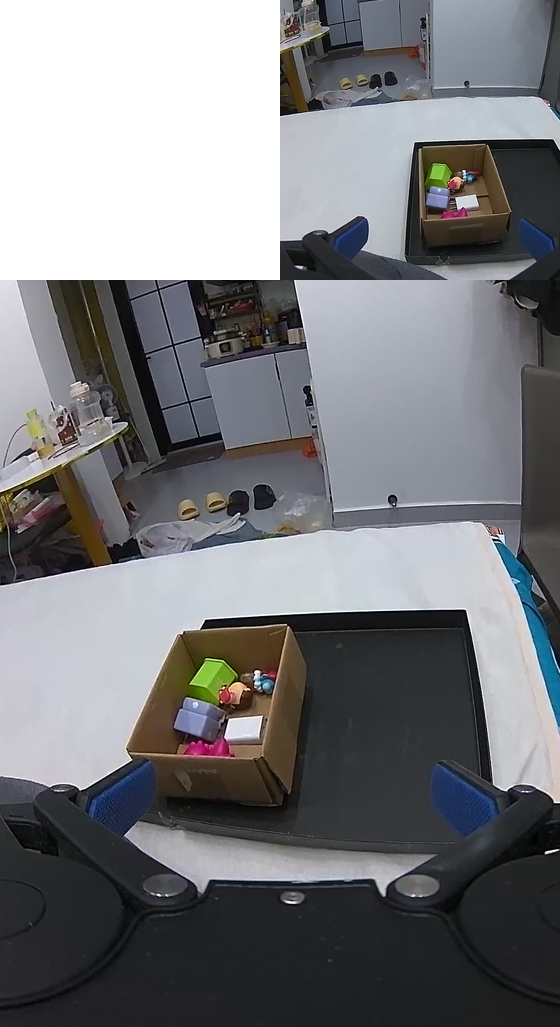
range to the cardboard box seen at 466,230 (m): 0.39
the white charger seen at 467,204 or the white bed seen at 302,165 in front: white charger
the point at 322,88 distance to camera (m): 2.23
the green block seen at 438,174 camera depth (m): 0.53
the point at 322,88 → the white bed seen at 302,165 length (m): 1.78
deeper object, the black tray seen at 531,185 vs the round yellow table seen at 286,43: round yellow table
